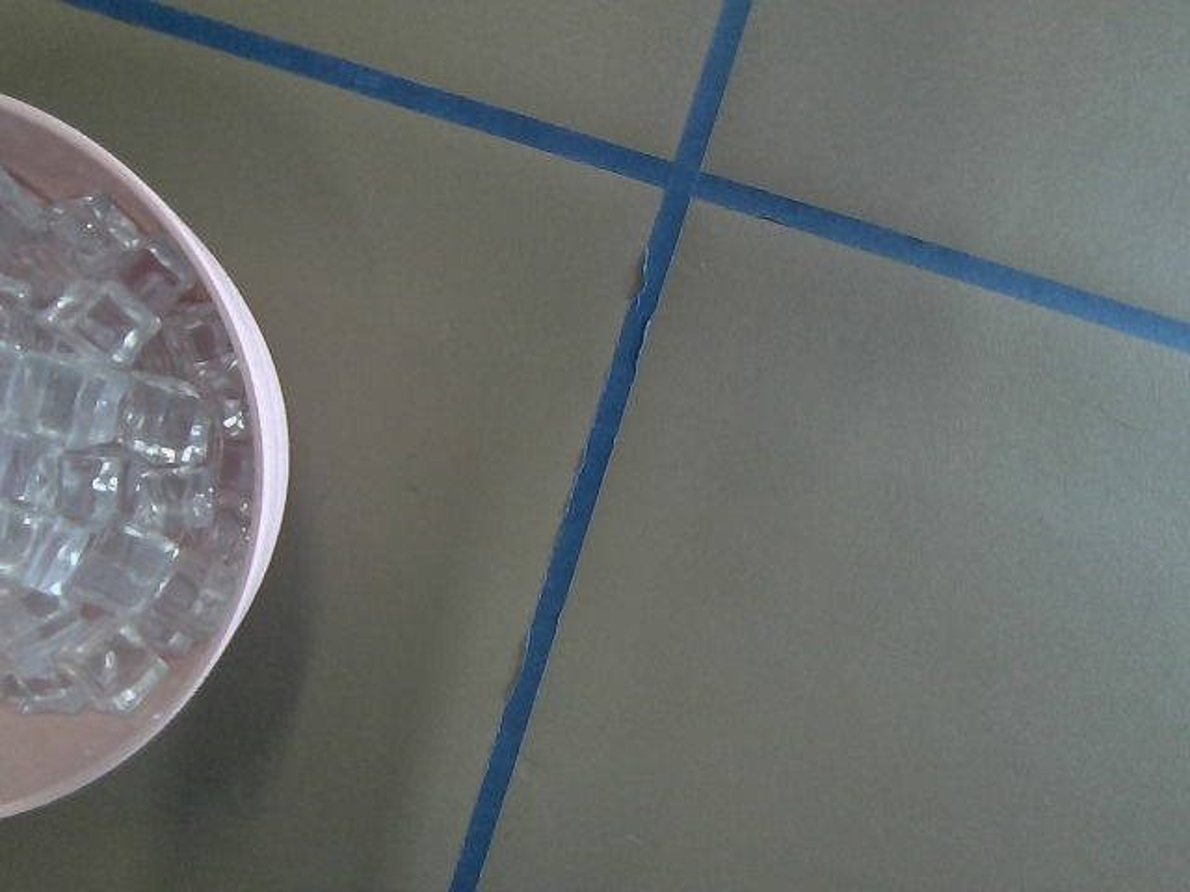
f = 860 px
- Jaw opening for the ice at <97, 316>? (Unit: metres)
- About 0.029 metres.
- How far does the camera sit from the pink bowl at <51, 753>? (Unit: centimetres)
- About 24.5 centimetres.
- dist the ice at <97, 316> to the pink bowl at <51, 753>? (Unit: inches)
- About 5.1 inches.
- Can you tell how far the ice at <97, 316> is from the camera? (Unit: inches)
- About 10.5 inches.
